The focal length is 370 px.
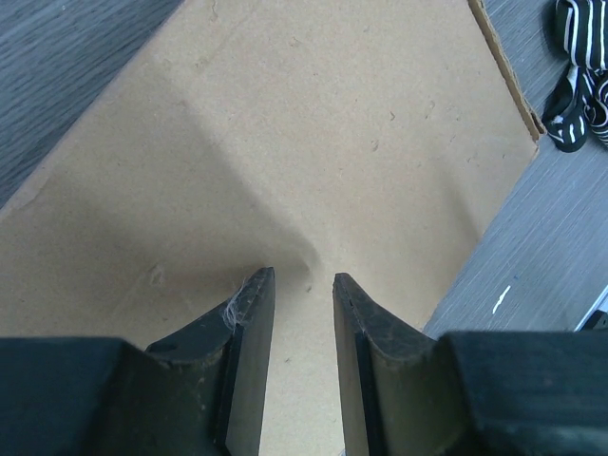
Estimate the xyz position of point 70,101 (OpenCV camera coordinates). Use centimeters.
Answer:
(-9.5, -5.2, 14.9)

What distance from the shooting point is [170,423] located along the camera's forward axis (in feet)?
0.15

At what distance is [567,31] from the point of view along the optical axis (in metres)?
0.28

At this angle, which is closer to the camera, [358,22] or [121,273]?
[121,273]

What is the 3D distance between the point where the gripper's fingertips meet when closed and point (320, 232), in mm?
19

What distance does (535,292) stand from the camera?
378 mm

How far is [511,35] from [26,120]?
30.6cm

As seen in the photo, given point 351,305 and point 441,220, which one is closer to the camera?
point 351,305

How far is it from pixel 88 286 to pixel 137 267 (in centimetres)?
1.5

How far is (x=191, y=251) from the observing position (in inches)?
5.15

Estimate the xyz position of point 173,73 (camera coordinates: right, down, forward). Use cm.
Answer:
(-4.4, -5.2, 12.3)

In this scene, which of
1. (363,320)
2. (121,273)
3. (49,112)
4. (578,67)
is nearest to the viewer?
(363,320)

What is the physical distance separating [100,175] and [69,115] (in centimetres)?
5.6

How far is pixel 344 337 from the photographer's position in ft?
0.30

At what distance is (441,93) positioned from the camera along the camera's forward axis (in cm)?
18.5

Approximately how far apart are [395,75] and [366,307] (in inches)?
4.65

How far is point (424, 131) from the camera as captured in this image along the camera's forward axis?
0.579ft

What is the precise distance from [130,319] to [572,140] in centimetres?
37.1

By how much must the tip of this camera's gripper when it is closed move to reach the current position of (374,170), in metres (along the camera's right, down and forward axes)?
(0.033, -0.043, 0.014)

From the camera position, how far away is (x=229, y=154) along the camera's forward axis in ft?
0.44

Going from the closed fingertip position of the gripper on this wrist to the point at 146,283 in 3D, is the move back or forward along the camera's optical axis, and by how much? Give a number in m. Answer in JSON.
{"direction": "back", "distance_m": 0.025}

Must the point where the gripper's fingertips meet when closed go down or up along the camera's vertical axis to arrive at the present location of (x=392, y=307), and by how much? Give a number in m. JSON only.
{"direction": "down", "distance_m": 0.021}

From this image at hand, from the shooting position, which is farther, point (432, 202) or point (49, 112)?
point (432, 202)

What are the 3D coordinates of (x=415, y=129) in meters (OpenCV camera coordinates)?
(0.052, -0.047, 0.174)

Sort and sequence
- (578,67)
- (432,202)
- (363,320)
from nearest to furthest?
(363,320), (432,202), (578,67)

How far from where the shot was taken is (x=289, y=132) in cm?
14.5
